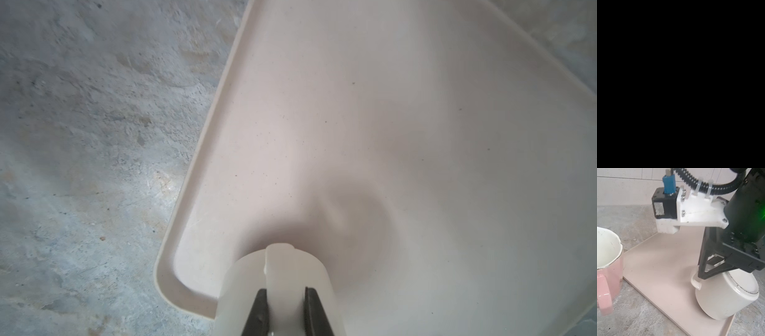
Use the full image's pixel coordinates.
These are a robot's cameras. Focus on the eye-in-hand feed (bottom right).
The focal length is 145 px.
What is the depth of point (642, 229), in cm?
43.1
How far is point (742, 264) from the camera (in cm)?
17.4
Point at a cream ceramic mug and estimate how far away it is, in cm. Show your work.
Location: (725, 297)
Opposite edges: (696, 298), (758, 290)
Apparent size = √((758 - 696)² + (298 - 290)²) = 63 px
True size ≈ 10.5 cm
Distance = focal length × true size / apparent size = 145 × 10.5 / 63 = 24.2 cm
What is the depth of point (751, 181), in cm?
15.3
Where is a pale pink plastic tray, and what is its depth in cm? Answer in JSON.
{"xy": [669, 270], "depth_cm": 34.6}
